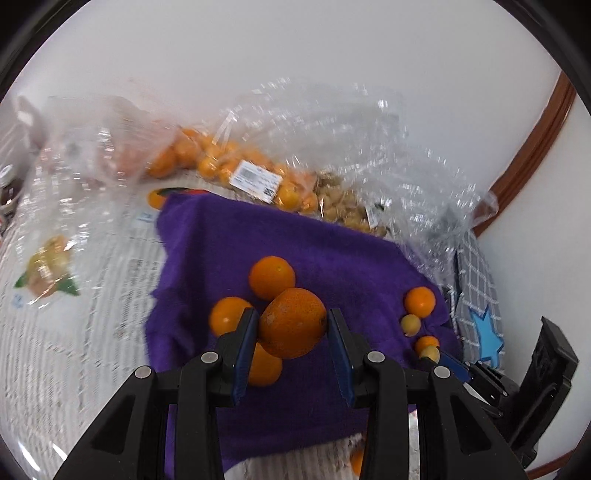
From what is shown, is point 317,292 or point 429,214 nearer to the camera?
point 317,292

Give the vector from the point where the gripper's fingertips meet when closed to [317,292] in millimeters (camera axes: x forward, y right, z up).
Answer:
(101, 26, -2)

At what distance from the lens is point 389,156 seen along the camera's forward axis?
0.957 ft

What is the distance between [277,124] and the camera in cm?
26.9

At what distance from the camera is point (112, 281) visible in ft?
0.485

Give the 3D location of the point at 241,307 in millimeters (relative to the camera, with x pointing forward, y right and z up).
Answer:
(156, -36, -36)

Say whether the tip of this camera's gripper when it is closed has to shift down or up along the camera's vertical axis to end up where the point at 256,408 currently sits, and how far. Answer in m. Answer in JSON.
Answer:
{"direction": "down", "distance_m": 0.077}

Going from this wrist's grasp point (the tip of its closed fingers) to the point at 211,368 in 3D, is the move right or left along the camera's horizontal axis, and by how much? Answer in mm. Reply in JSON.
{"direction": "left", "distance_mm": 29}

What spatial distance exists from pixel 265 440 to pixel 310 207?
10.36 inches

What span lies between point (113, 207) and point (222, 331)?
0.548 ft

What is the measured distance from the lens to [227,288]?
19.1cm

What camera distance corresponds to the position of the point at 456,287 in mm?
324

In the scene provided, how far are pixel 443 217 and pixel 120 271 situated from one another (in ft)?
1.371

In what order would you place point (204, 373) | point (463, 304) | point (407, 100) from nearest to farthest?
point (204, 373)
point (407, 100)
point (463, 304)

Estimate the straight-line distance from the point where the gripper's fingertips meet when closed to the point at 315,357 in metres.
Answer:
0.079

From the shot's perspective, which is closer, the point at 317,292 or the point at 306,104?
the point at 317,292

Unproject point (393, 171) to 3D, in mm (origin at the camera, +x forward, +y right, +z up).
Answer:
(297, 150, 127)

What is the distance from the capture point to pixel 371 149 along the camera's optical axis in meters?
0.298

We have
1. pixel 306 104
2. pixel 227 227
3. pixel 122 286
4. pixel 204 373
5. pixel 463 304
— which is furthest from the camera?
pixel 463 304

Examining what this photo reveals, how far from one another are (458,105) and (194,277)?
0.536m

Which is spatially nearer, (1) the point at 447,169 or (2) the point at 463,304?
(1) the point at 447,169

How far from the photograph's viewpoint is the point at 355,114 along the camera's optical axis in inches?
11.02

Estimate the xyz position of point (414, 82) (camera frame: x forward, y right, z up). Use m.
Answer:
(0.262, 0.211, 0.301)

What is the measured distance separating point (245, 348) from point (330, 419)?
0.129 meters

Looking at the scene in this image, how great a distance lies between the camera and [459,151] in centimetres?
37.7

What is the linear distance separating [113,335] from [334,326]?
0.161m

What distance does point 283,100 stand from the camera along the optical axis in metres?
0.248
